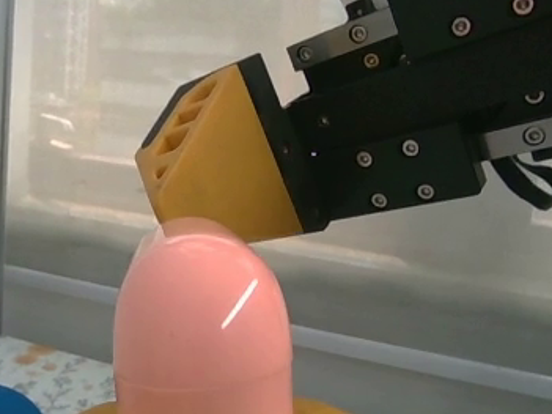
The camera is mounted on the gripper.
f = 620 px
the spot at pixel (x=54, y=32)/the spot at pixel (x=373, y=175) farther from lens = the spot at pixel (x=54, y=32)
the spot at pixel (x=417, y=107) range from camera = 19.3 cm
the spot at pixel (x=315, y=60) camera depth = 20.9 cm
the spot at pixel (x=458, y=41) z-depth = 17.7 cm
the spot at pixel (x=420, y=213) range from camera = 79.6 cm
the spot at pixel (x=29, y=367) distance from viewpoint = 74.6 cm
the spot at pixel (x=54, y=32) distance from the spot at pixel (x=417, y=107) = 77.2 cm
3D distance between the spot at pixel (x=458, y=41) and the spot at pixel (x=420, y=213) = 63.4 cm
